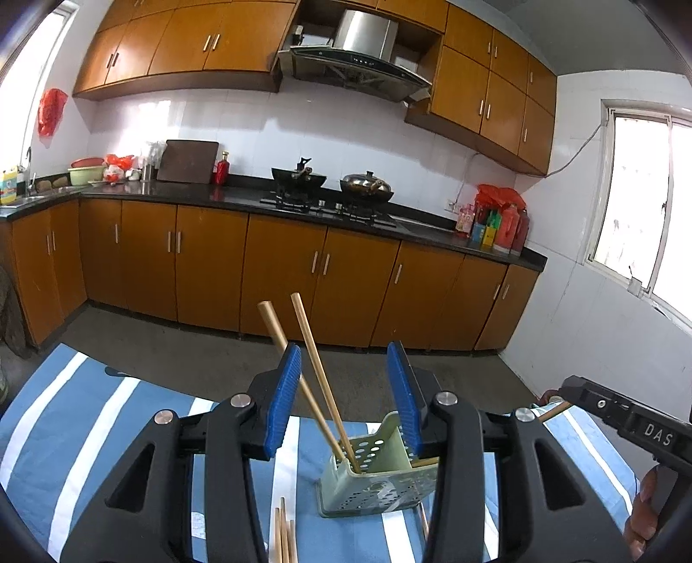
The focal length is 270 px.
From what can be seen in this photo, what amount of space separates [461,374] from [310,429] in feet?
5.097

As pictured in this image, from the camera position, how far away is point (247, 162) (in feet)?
5.119

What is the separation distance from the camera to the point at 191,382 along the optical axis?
3.428 feet

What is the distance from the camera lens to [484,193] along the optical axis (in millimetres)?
1786

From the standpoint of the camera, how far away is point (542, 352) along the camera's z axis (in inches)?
57.59

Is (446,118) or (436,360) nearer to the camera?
(446,118)

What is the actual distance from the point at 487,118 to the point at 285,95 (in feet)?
4.349

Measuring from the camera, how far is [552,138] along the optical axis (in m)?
1.394

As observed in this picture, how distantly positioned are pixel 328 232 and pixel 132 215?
1.056 m

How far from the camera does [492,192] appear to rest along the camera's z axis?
175.4 cm

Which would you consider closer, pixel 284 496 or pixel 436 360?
pixel 284 496

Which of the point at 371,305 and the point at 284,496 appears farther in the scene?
the point at 371,305

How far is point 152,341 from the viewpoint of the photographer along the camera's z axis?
1.166 m

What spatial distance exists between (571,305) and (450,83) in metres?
1.604

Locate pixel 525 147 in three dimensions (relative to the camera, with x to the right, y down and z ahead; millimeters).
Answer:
(1288, -956, 1411)

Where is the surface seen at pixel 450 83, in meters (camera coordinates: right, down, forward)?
(0.635, -1.198, 1.198)

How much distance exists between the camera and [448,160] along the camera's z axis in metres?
1.757

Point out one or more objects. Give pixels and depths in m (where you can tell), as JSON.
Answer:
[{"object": "pale green perforated utensil holder", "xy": [372, 480], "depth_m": 0.174}, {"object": "blue-and-white striped cloth", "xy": [107, 416]}]
